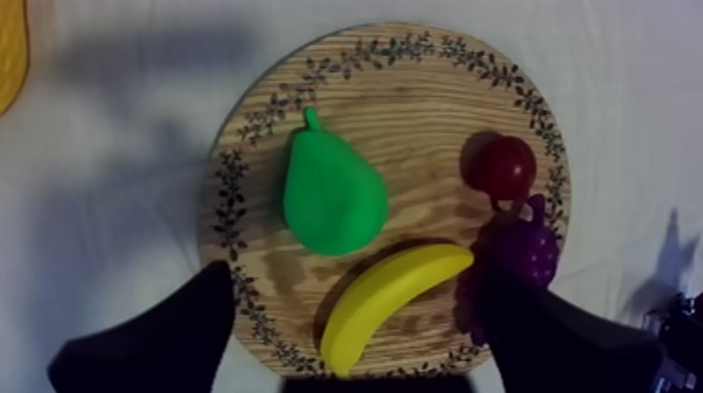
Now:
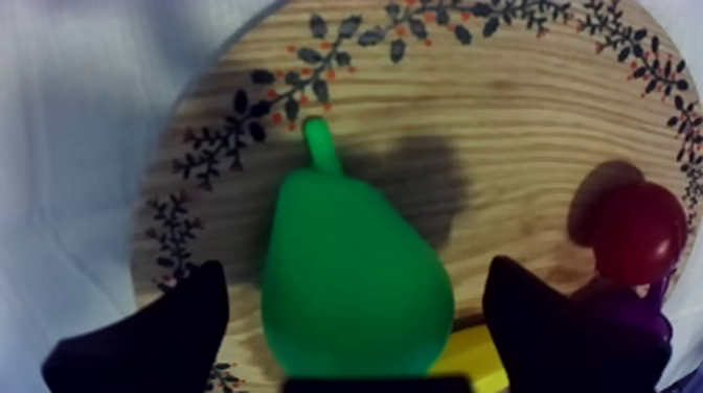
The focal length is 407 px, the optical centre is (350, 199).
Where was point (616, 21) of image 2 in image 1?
[463, 49]
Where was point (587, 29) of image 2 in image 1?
[445, 55]
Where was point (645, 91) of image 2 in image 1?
[492, 86]
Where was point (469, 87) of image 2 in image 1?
[384, 91]
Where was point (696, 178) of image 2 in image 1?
[552, 139]
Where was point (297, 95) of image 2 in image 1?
[301, 96]
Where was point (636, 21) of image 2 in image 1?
[476, 47]
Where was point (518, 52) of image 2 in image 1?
[407, 72]
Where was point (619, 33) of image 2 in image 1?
[466, 55]
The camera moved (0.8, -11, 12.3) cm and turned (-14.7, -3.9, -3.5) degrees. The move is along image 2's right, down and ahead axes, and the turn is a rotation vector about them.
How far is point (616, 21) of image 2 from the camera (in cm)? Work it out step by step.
In image 1: (463, 49)
Lens distortion: too large to triangulate
Depth ≈ 12.8 cm
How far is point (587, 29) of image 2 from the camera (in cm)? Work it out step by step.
In image 1: (445, 55)
Lens distortion: too large to triangulate
Depth ≈ 13.1 cm
